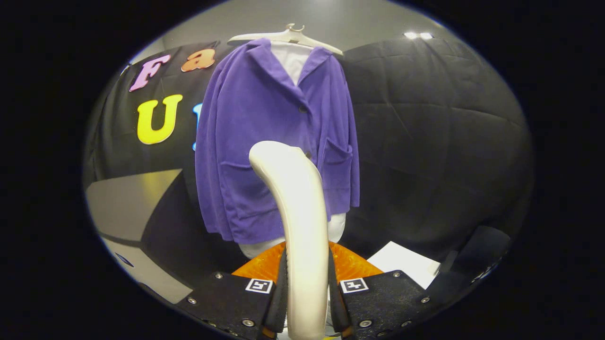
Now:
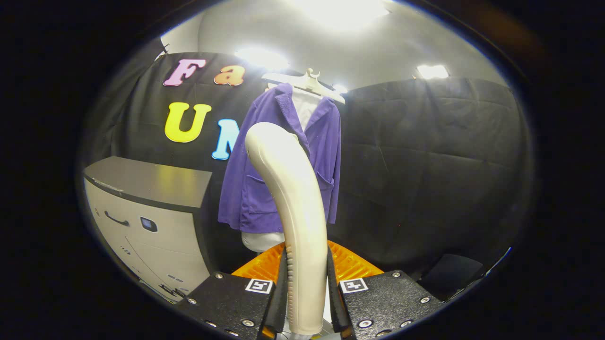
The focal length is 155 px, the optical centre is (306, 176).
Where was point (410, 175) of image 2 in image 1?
[433, 136]
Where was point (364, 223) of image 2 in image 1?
[388, 197]
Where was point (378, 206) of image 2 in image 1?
[402, 175]
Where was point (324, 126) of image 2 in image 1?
[324, 78]
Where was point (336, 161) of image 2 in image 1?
[350, 122]
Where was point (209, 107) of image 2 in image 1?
[179, 97]
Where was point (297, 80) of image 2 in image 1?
[275, 35]
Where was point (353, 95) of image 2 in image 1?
[344, 57]
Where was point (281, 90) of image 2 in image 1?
[255, 44]
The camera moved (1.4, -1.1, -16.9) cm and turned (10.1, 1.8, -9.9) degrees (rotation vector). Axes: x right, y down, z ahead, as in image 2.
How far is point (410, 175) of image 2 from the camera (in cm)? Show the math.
In image 1: (433, 136)
Lens distortion: too large to triangulate
Estimated depth ≈ 70.0 cm
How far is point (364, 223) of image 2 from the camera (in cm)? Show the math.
In image 1: (388, 197)
Lens distortion: too large to triangulate
Estimated depth ≈ 88.7 cm
